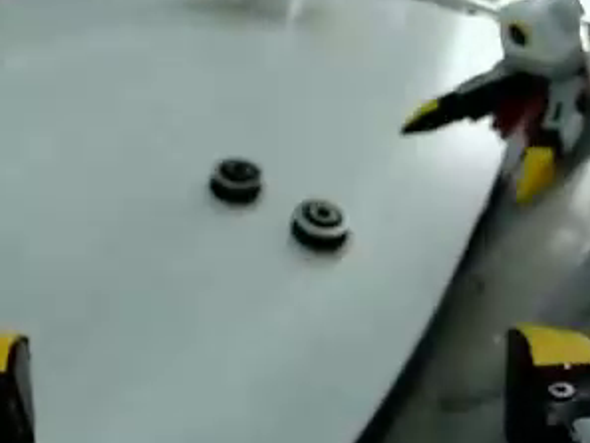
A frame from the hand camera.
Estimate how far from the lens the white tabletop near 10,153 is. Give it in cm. 28.5 centimetres
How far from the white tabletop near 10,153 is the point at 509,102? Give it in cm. 45.3 centimetres
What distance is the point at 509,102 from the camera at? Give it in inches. 14.2 inches
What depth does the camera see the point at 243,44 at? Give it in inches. 22.9 inches
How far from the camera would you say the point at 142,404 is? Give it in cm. 18.2 centimetres
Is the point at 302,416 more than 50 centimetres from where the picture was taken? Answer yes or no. no
